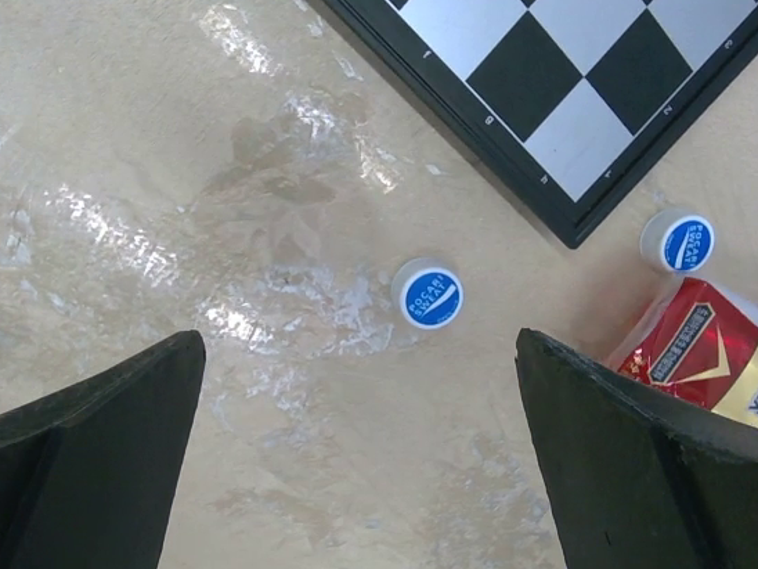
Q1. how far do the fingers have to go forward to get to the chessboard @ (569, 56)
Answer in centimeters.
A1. 12.0 cm

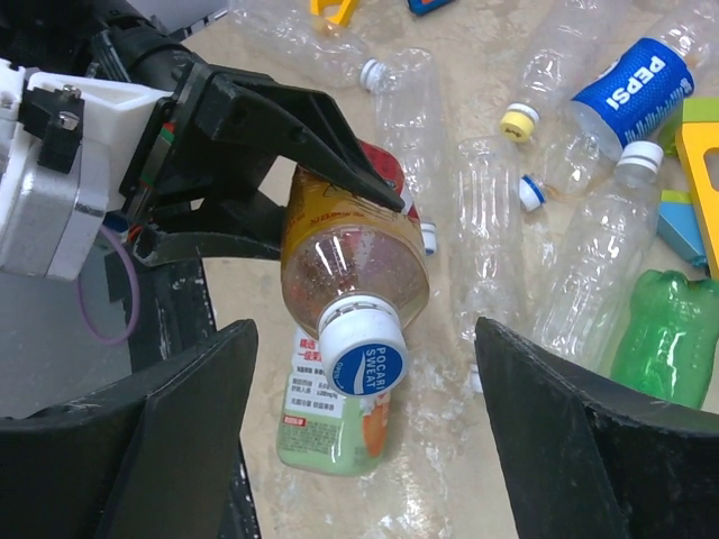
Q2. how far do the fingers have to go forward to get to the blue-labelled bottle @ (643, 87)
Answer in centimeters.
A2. 26.7 cm

